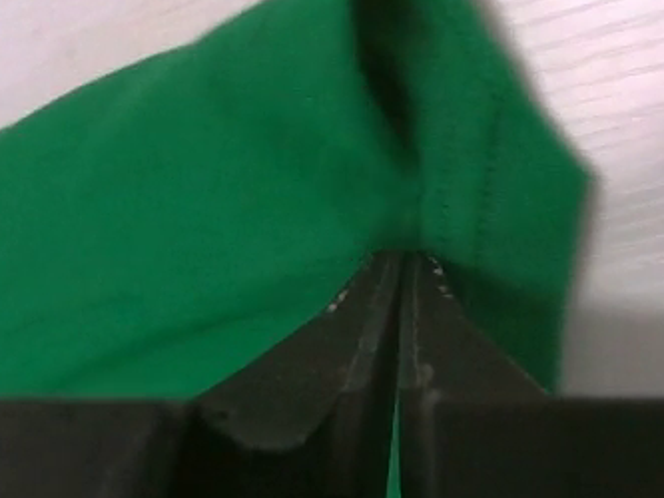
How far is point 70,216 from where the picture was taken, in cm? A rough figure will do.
20 centimetres
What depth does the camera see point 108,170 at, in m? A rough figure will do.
0.19 metres
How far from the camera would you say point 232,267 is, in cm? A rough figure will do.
18 centimetres
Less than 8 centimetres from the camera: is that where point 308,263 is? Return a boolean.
False
